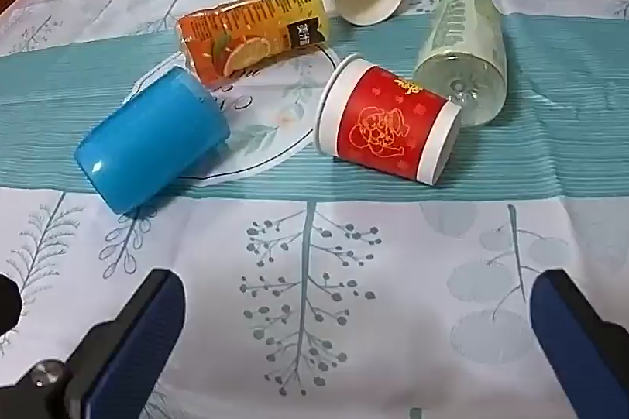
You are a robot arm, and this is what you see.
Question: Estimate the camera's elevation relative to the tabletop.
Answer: 23.7 cm

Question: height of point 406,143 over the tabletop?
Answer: 4.2 cm

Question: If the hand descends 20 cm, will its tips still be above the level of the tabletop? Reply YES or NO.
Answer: NO

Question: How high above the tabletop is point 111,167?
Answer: 4.5 cm

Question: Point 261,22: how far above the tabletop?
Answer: 4.6 cm

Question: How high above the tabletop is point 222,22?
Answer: 5.5 cm

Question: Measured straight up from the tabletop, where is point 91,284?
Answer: 0.0 cm

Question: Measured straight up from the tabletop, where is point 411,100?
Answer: 5.6 cm

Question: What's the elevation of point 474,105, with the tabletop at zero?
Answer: 2.1 cm

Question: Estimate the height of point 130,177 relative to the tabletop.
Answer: 3.5 cm

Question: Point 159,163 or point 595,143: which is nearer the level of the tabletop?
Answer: point 595,143

